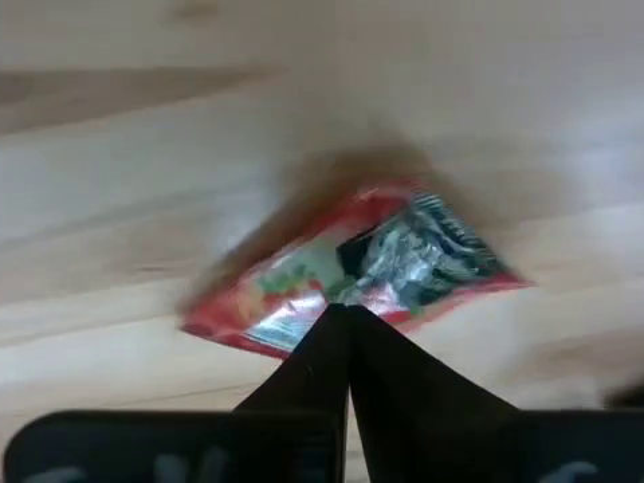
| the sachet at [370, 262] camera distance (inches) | 4 |
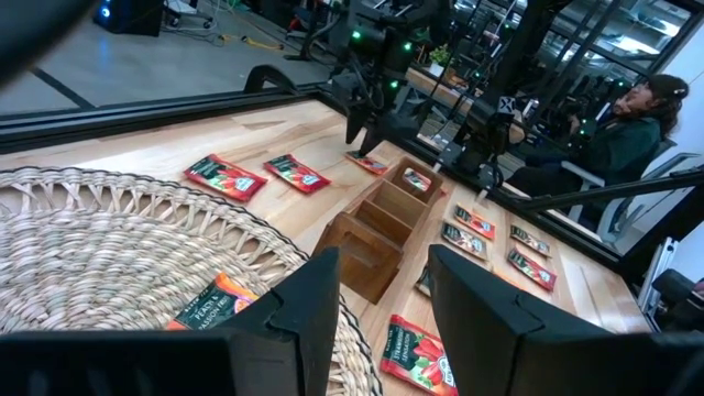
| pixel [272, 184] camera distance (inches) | 17 |
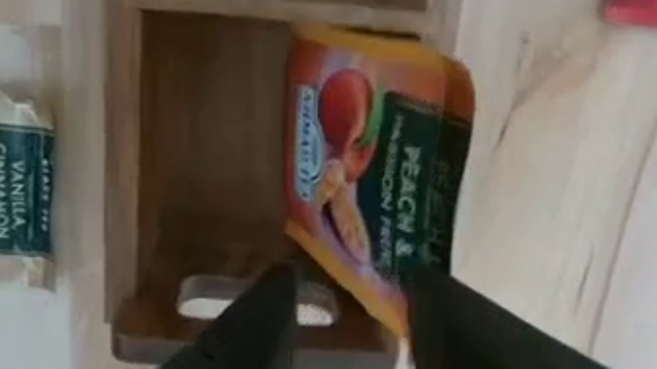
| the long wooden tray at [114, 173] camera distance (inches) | 6 |
